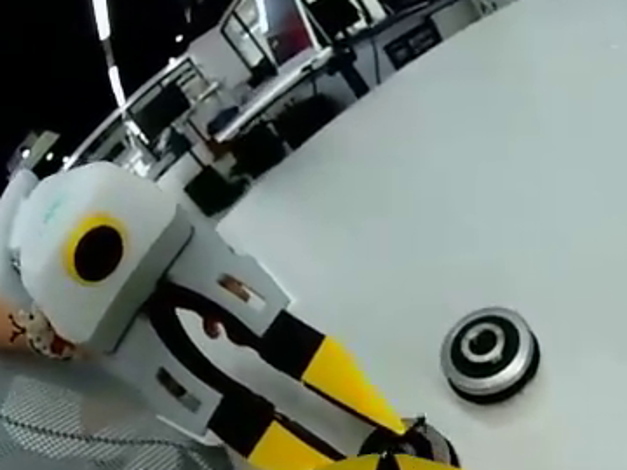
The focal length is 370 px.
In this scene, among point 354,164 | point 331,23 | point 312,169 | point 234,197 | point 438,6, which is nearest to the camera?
point 354,164

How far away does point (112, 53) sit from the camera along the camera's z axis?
12.275 feet

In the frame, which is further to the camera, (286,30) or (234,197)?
(234,197)

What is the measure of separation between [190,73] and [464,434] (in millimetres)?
5734

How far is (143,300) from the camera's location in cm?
15.7

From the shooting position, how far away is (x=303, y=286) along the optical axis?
0.970 feet

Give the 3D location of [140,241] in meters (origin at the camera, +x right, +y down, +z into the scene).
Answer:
(-0.073, 0.001, 0.143)

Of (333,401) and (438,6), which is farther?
(438,6)

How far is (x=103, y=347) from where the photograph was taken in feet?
0.471

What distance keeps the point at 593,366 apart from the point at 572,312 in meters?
0.032

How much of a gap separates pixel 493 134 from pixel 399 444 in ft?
0.914

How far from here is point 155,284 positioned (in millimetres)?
162

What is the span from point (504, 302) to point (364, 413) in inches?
3.73

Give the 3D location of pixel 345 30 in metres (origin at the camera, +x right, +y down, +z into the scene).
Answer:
(0.179, -1.642, 2.624)

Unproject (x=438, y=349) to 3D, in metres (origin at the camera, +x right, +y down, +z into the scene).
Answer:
(0.063, 0.058, 0.173)

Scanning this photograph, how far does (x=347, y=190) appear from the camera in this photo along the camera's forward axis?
0.385 m

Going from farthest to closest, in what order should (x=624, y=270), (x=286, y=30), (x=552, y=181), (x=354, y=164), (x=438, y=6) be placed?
(x=438, y=6) → (x=286, y=30) → (x=354, y=164) → (x=552, y=181) → (x=624, y=270)

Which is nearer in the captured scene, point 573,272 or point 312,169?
point 573,272

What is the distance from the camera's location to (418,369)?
0.563 feet

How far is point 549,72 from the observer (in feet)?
1.101

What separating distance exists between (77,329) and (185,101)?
387.6cm

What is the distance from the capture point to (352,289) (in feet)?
0.832

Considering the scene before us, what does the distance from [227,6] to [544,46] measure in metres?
5.675
